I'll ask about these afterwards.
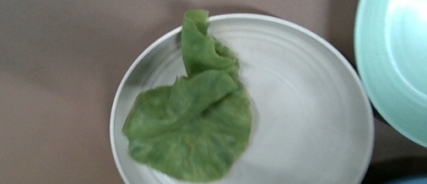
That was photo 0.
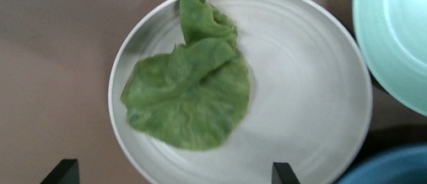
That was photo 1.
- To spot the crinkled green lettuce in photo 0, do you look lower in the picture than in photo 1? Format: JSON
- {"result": "yes"}
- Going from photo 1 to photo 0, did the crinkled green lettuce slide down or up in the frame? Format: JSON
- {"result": "down"}
